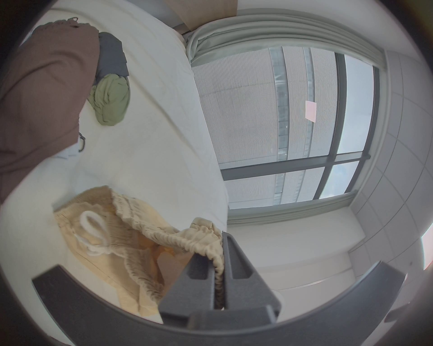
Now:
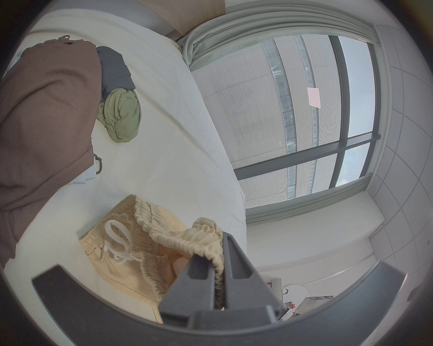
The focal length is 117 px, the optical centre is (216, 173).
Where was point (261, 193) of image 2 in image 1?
[246, 197]
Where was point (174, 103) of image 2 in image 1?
[168, 95]
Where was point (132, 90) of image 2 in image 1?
[125, 77]
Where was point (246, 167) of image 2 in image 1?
[233, 168]
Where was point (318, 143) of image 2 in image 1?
[308, 155]
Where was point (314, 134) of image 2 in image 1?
[306, 146]
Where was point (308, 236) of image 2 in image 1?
[287, 245]
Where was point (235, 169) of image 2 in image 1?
[222, 170]
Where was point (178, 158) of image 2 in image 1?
[162, 149]
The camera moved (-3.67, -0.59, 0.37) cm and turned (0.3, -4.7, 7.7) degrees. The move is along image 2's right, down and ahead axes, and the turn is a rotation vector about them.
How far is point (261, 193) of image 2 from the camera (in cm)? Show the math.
Match in image 1: (246, 197)
Lens distortion: small
Without the rotation = (246, 197) rotated by (-0.3, 4.7, -7.7) degrees = (260, 193)
Parallax in x = 260 - 261 = -1 px, too small to triangulate
Depth ~ 169.2 cm
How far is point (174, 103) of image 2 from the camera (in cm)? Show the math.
Match in image 1: (168, 95)
Lens distortion: too large to triangulate
Depth ~ 45.6 cm
